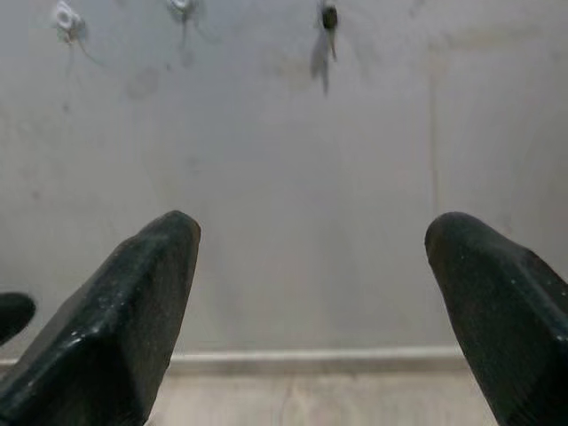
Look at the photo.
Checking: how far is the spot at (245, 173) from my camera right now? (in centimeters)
78 cm, roughly.

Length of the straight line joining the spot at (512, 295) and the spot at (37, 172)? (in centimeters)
Approximately 99 cm.

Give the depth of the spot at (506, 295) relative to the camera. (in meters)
About 0.07 m.

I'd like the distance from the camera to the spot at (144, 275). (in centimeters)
It's 7 cm away.

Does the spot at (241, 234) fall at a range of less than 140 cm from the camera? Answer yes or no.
yes

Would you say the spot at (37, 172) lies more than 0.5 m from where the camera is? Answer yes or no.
yes

